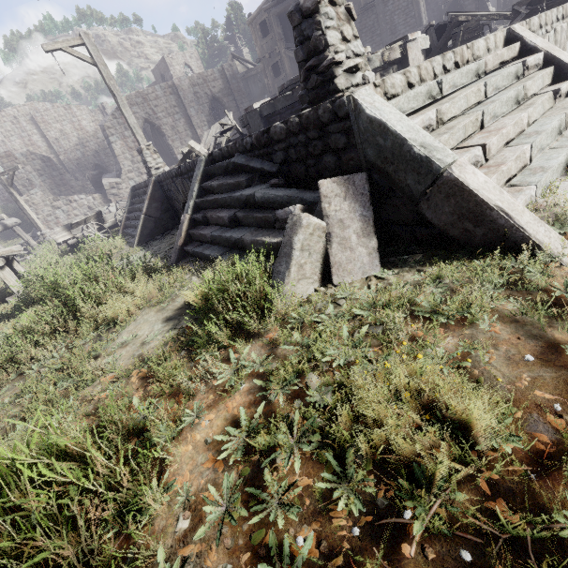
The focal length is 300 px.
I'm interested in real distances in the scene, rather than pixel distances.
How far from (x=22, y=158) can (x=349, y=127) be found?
3174cm

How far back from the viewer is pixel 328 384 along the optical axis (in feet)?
6.61

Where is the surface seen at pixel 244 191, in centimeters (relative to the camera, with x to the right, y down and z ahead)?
(-59, -137, 447)

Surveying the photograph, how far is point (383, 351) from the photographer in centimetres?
201

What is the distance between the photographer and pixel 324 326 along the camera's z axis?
8.22ft

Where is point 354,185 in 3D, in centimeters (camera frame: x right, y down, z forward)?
(73, -102, 311)

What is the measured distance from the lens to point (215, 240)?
16.3 feet

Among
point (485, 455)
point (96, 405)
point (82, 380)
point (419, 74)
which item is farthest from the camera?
point (419, 74)

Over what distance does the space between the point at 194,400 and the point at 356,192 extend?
97.9 inches

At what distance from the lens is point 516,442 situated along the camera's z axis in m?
1.33

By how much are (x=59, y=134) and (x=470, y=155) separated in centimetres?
4816

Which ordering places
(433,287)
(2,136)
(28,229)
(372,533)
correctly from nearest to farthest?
1. (372,533)
2. (433,287)
3. (28,229)
4. (2,136)

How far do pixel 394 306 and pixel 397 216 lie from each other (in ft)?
4.54

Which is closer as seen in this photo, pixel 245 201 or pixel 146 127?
pixel 245 201

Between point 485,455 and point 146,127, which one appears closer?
point 485,455

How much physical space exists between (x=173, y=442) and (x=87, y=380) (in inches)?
77.5

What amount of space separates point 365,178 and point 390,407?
90.6 inches

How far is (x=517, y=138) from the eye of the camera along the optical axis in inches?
140

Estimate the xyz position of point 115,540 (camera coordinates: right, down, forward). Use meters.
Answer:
(-0.94, 1.43, 1.67)

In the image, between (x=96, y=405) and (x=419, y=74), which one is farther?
(x=419, y=74)

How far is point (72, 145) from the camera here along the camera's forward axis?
1498 inches

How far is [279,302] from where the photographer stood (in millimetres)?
2818

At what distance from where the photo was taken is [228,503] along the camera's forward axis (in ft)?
5.18
